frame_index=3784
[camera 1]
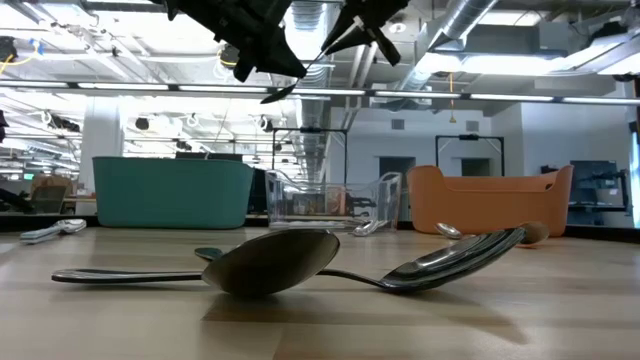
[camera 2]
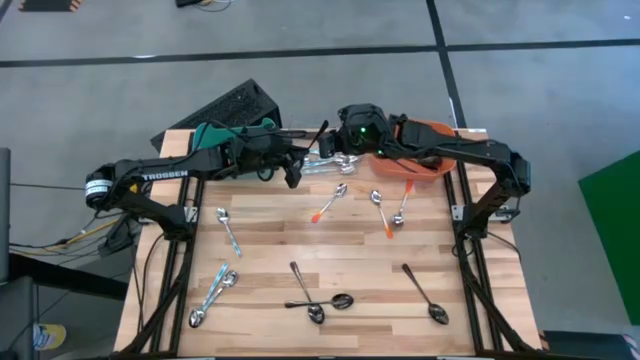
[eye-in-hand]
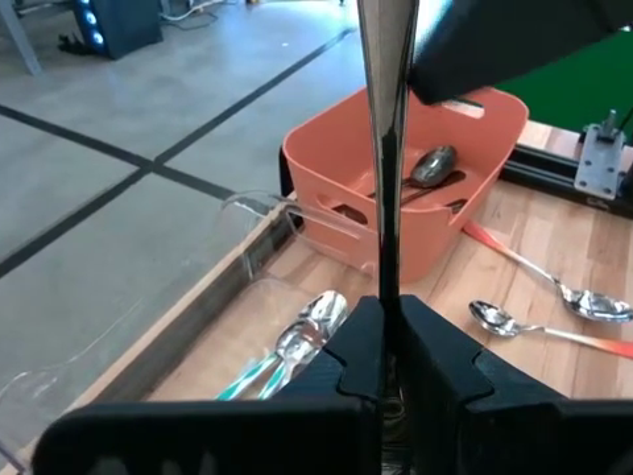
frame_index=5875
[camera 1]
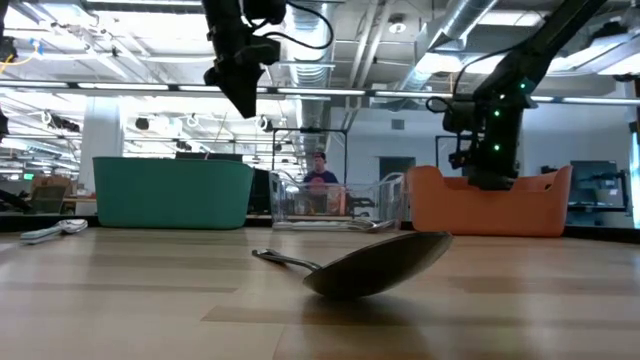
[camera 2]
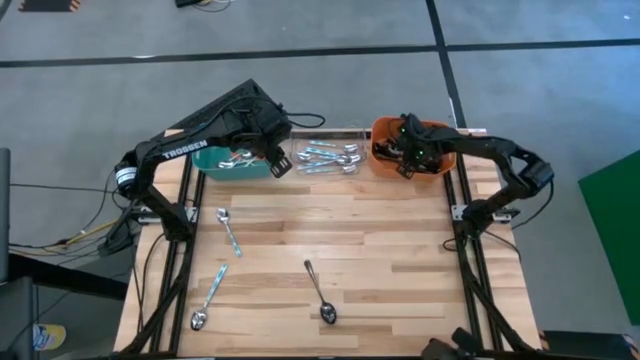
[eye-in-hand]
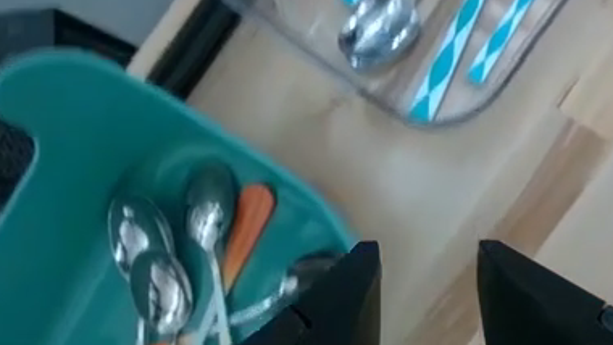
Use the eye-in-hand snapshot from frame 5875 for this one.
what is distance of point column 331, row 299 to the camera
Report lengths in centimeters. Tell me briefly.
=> I'd estimate 8 centimetres.
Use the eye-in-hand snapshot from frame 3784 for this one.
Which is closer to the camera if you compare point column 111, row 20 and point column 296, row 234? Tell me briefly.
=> It's point column 296, row 234.
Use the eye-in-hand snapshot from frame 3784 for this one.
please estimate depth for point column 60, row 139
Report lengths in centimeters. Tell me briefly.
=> It's roughly 223 centimetres from the lens.
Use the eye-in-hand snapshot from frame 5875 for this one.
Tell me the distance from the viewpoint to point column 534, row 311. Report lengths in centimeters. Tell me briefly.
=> 7 centimetres.
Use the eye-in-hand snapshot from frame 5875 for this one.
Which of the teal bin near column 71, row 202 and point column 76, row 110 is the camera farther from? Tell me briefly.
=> The teal bin near column 71, row 202 is farther.
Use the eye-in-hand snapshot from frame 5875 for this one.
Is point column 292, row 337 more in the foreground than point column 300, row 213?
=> Yes.
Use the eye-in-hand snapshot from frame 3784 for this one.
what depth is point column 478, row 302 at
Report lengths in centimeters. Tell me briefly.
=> Roughly 40 centimetres from the viewpoint.
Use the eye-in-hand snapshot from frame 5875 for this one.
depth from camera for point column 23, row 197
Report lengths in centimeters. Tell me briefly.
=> Its depth is about 28 centimetres.
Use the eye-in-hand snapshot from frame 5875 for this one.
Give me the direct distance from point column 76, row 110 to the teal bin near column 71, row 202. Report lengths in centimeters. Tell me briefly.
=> Close to 7 centimetres.
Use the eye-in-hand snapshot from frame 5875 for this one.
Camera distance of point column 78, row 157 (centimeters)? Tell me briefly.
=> 29 centimetres or so.
